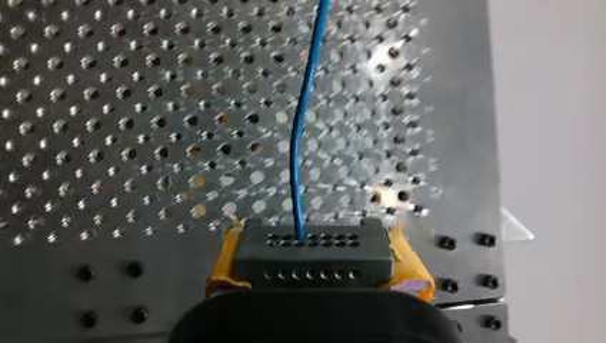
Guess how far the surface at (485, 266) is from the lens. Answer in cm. Roughly 30.8 cm.
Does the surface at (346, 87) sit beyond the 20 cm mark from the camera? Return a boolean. True
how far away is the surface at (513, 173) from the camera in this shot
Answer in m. Roughly 0.327 m.
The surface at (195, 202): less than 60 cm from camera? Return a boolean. True
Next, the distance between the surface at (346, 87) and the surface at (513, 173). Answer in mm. Roughly 146 mm.
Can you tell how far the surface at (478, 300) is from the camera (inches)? Roughly 12.2 in.
